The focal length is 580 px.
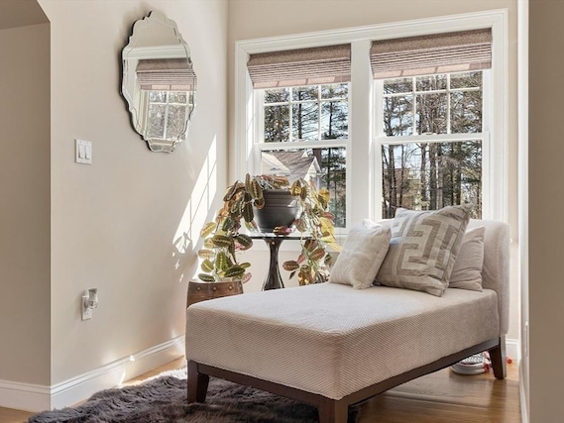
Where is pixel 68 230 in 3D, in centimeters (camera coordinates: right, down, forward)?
(-97, 9, 263)

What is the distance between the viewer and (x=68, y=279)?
8.67 ft

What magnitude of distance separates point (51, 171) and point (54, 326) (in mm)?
679

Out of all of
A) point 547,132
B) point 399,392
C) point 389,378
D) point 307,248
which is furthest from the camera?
point 307,248

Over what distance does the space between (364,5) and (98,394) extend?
2.86 meters

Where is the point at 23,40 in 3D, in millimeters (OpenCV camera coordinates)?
(-1150, -762, 2572)

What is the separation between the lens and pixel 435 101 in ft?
12.3

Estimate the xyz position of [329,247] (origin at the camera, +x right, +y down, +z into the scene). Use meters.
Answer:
(0.32, 0.24, 3.88)

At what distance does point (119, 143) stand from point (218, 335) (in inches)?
47.8

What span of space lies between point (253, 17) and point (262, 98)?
0.57 m

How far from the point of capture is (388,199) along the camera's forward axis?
12.7 feet

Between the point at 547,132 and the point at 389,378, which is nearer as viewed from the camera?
the point at 547,132

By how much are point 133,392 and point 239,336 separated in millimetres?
749

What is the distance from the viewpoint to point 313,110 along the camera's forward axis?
409 cm

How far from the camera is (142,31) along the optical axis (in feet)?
10.3

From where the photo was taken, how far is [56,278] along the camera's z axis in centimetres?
256

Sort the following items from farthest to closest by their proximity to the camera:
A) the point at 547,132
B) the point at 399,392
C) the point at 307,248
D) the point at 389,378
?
the point at 307,248 > the point at 399,392 > the point at 389,378 > the point at 547,132

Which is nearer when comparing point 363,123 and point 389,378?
point 389,378

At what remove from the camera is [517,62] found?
11.2 feet

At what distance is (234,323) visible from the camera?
2309 millimetres

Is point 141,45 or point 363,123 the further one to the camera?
point 363,123

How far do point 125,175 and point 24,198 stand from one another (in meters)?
0.59

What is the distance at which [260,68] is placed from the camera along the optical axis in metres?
4.14
